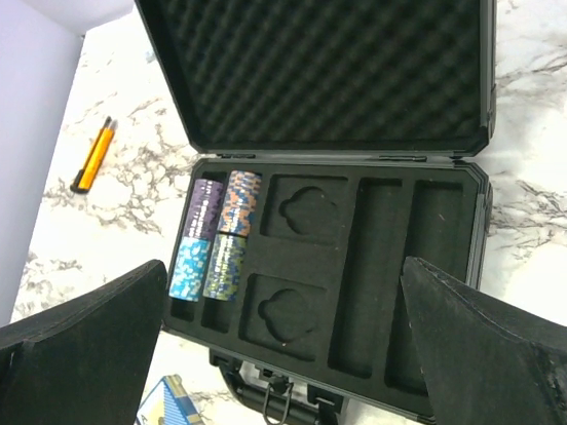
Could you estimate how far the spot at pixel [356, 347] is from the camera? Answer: 14.0 inches
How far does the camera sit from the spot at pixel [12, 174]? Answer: 30.9 inches
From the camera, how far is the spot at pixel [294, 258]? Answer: 15.4 inches
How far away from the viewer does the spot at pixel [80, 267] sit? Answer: 26.3 inches
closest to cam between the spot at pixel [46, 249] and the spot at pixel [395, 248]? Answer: the spot at pixel [395, 248]
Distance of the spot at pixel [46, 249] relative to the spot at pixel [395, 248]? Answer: 25.9 inches
